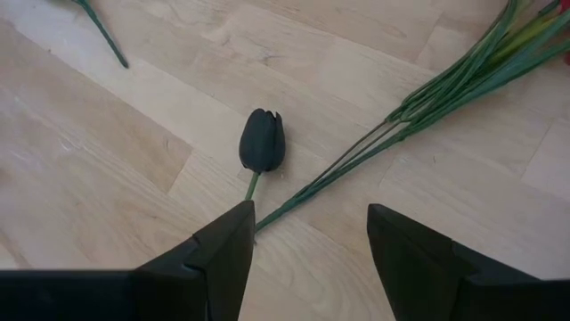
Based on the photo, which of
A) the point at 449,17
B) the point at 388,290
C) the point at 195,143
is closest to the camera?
the point at 388,290

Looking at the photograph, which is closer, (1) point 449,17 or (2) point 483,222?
(2) point 483,222

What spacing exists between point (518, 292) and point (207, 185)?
0.224 metres

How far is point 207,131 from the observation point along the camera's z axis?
25.4cm

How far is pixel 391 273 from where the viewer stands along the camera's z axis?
0.087 meters

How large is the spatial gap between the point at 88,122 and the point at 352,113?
27.1 cm

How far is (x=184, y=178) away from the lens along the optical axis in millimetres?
252

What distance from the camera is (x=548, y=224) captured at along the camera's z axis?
0.171m

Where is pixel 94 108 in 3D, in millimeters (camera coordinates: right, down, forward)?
(-202, -57, 302)

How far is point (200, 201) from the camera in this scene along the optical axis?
0.242 m

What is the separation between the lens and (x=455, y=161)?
7.56 inches

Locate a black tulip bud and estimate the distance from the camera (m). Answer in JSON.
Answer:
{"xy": [263, 141], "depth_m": 0.204}

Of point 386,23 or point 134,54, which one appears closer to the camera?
point 386,23

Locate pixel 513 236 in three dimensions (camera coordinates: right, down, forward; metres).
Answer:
(0.140, 0.045, 0.175)

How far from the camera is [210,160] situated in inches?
9.75

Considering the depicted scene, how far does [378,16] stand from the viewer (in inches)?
9.00

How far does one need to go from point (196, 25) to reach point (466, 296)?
304 mm

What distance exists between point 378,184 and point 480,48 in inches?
4.17
